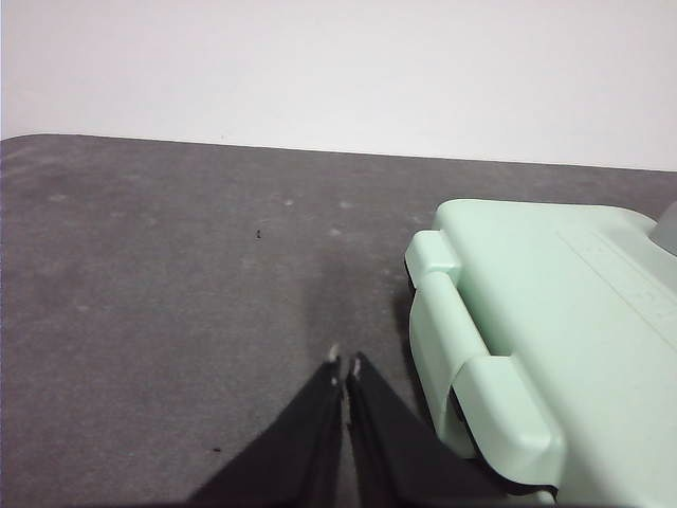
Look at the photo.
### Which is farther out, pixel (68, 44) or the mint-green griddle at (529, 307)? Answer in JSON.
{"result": "pixel (68, 44)"}

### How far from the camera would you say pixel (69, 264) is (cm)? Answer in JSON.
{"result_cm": 38.7}

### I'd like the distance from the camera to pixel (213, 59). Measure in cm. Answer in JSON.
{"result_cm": 62.9}

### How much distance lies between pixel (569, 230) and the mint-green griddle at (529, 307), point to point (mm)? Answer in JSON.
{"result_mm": 110}

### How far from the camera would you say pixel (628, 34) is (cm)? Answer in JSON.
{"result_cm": 66.9}

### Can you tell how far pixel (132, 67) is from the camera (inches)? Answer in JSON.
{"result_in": 24.5}

